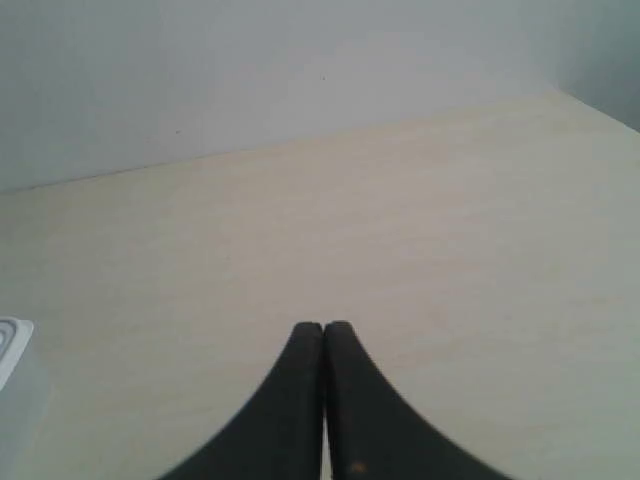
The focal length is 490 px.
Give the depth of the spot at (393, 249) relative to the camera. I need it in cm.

45.3 cm

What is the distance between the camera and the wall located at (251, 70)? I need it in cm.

65.5 cm

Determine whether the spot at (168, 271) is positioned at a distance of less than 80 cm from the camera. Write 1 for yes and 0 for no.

1

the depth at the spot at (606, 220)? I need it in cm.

44.9 cm

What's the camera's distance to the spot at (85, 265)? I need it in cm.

50.3 cm

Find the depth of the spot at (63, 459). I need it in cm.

31.6 cm

